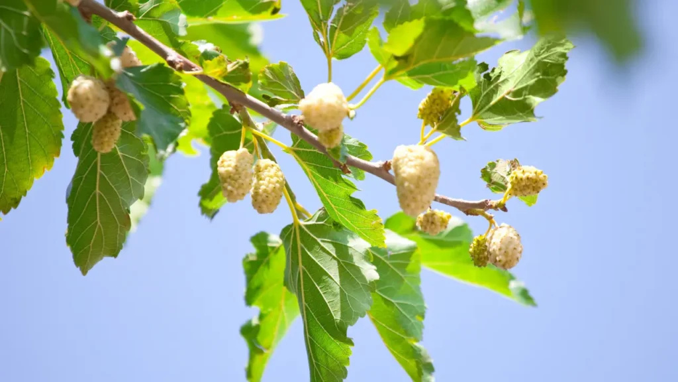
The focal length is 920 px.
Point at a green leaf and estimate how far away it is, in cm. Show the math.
Position in the image: (328, 290)
Edges: (321, 209), (335, 381)
Apparent size = sqrt((335 - 321)^2 + (381 - 209)^2) = 173 px
True size ≈ 6.8 cm
Distance = focal length * true size / apparent size = 920 * 6.8 / 173 = 36.2 cm
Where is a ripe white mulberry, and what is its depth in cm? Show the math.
Position in the image: (416, 178)
Edges: (414, 144), (416, 215)
Apparent size = sqrt((416 - 414)^2 + (215 - 144)^2) = 71 px
True size ≈ 2.1 cm
Distance = focal length * true size / apparent size = 920 * 2.1 / 71 = 27.2 cm
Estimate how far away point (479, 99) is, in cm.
31.6
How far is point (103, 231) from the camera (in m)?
0.35
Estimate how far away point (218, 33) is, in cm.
48.6
